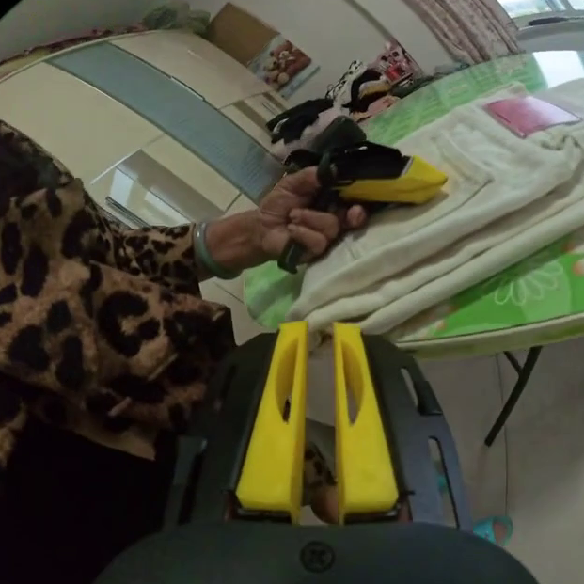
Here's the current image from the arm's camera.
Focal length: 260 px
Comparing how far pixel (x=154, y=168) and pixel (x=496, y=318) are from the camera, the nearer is pixel (x=496, y=318).
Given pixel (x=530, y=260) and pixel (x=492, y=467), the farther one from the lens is pixel (x=492, y=467).
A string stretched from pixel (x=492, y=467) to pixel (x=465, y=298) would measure 95.7cm.
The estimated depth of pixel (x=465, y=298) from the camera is 14.9cm.
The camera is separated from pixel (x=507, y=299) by 12.5cm.
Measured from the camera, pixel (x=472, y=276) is 14.3cm away.
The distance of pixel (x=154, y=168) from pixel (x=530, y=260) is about 115.3cm.
